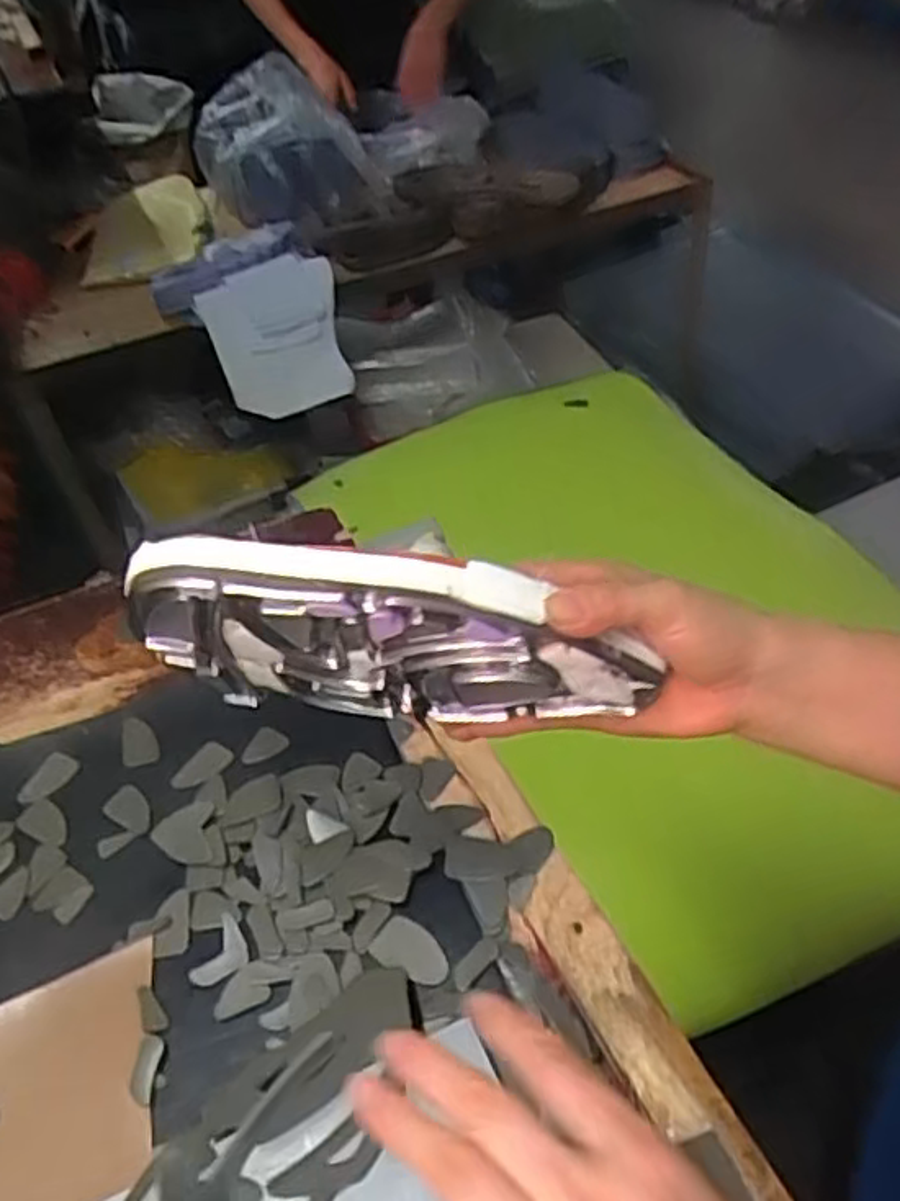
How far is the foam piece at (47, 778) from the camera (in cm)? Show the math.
Opposite edges: (67, 754), (25, 804)
Real size: about 3.9 cm
Apparent size = sqrt((67 - 25)^2 + (804 - 754)^2) = 65 px
Focal length: about 930 px
Depth = focal length * real size / apparent size = 930 * 3.9 / 65 = 55.8 cm
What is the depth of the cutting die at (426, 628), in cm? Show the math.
Opposite edges: (128, 614), (665, 666)
Real size: about 21.6 cm
Apparent size = sqrt((665 - 128)^2 + (666 - 614)^2) = 540 px
Depth = focal length * real size / apparent size = 930 * 21.6 / 540 = 37.2 cm
